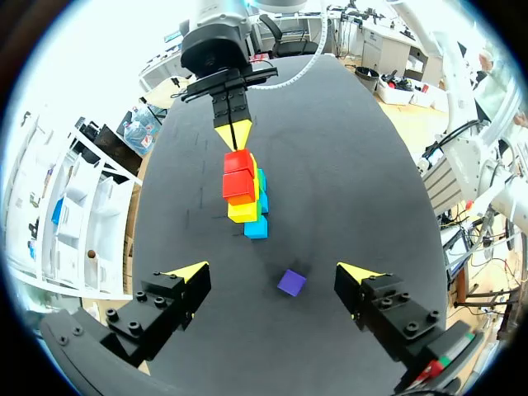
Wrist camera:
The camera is 27.6 cm above the table.
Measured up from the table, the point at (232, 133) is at 13.5 cm.
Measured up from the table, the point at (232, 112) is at 15.1 cm.
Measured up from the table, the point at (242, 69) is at 18.6 cm.
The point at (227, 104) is 15.6 cm above the table.
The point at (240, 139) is 12.8 cm above the table.
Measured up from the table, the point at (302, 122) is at 0.0 cm.
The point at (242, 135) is 13.1 cm above the table.
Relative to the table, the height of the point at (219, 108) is 15.5 cm.
